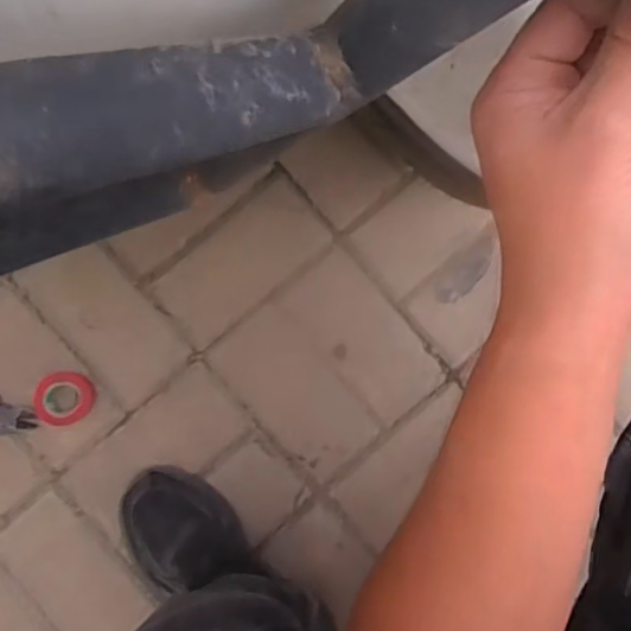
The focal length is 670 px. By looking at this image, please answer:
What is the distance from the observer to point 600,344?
239 millimetres

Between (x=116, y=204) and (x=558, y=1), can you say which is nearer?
(x=558, y=1)

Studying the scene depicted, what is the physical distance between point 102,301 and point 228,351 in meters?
0.146

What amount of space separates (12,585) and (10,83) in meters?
0.725

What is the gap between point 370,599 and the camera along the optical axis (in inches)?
12.36

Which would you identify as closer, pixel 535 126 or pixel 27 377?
pixel 535 126

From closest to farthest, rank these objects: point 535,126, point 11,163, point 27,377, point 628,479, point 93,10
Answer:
point 11,163 < point 93,10 < point 535,126 < point 628,479 < point 27,377

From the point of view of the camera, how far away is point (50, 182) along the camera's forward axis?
150 millimetres

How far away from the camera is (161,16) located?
214 millimetres

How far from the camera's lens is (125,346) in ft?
2.392

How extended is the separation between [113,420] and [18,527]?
0.151 m

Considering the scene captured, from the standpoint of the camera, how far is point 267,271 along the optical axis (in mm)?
742

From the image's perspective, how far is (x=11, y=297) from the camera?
28.65 inches

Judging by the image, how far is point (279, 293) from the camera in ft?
2.440

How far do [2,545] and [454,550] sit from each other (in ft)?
2.002

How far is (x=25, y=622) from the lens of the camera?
0.727 meters

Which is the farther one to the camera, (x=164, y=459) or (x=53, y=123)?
(x=164, y=459)

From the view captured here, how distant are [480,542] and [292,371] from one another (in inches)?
18.71

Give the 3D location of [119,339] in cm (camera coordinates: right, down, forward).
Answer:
(-21.3, 2.6, 72.9)

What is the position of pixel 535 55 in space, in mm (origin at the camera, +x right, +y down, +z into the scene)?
(76, -90, 234)

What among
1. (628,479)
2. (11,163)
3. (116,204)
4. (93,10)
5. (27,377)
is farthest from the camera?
(27,377)

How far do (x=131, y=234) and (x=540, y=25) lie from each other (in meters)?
0.562

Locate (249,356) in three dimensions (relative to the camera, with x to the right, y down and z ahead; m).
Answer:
(-0.072, 0.045, 0.736)
